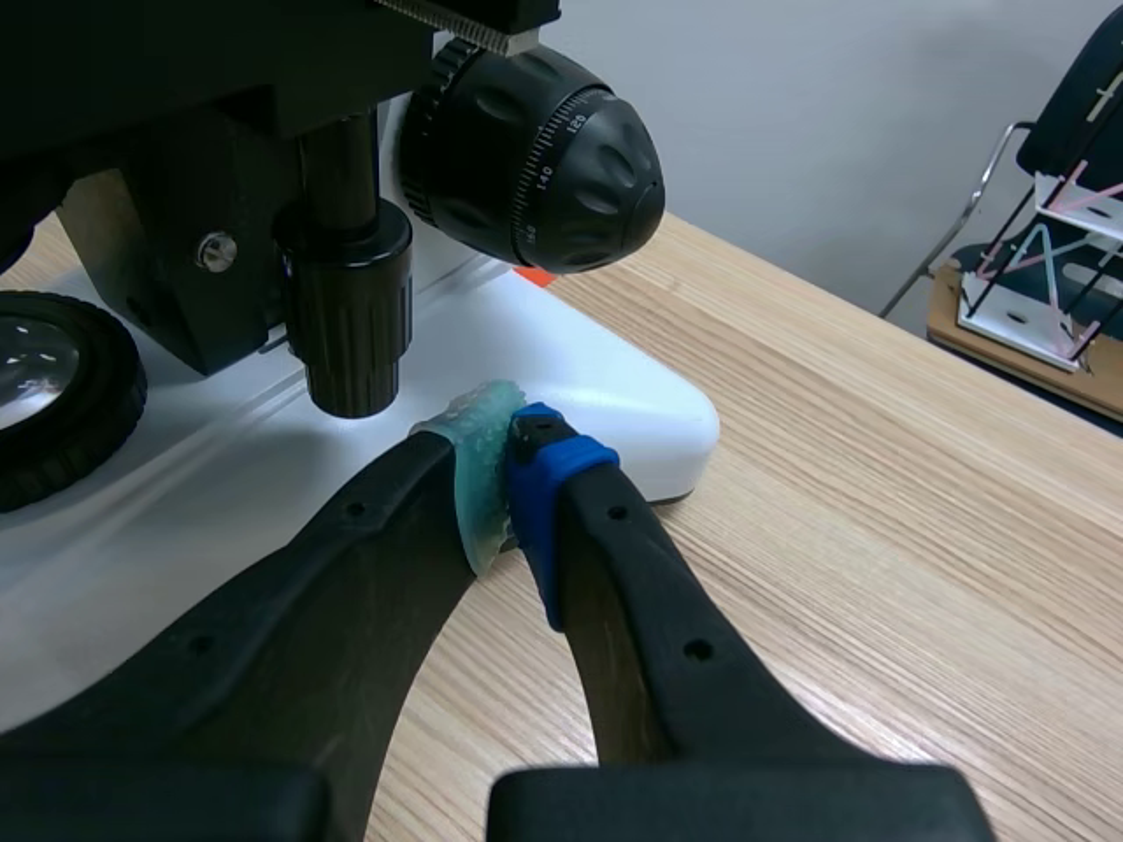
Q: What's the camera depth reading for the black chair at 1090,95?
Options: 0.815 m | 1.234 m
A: 0.815 m
